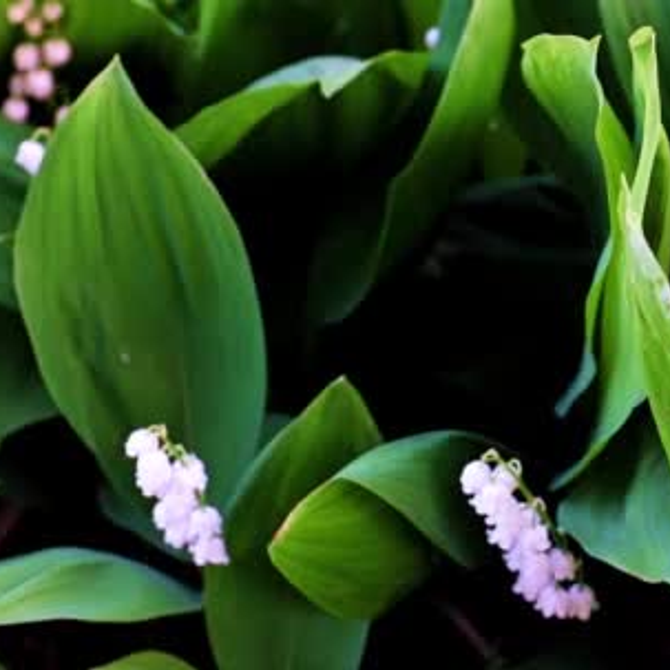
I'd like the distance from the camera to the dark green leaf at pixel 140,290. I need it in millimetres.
It's roughly 646 millimetres from the lens.
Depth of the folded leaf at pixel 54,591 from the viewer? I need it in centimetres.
The camera is 60 centimetres from the folded leaf at pixel 54,591.
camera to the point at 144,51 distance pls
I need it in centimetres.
Maybe 71 centimetres.
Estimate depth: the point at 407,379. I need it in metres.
0.70 metres.
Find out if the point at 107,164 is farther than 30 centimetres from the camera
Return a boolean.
True
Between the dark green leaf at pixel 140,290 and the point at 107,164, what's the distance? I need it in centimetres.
That's roughly 3 centimetres.
